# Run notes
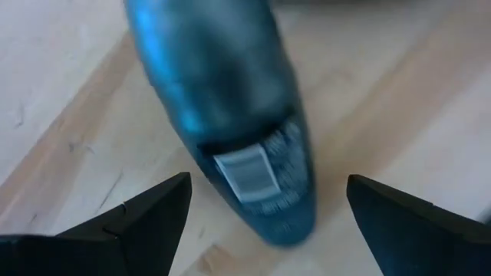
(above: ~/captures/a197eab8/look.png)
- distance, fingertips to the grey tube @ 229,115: 5 cm
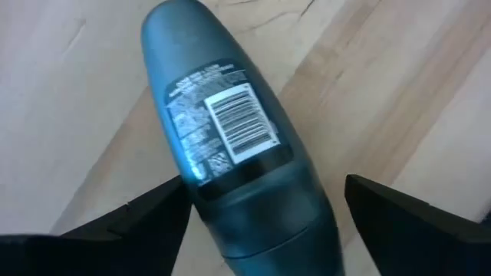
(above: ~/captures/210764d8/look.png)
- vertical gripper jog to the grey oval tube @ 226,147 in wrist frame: up: 3 cm
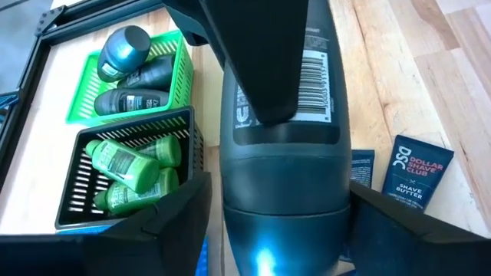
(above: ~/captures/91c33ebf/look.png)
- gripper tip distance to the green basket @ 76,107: 31 cm
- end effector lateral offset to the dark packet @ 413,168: right: 13 cm
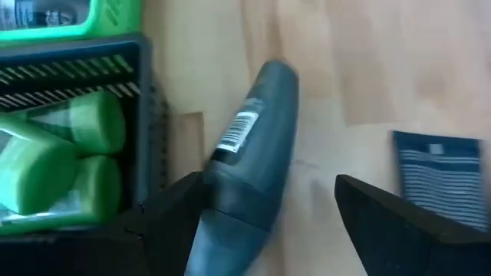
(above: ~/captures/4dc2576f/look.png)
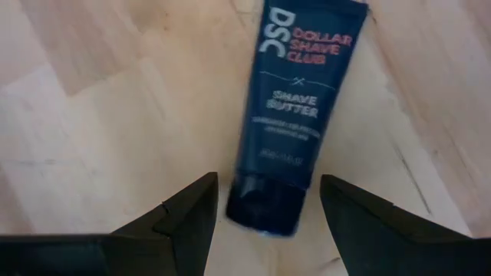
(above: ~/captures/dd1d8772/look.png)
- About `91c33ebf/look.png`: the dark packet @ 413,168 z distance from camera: 21 cm
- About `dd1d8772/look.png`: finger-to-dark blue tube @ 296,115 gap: 3 cm
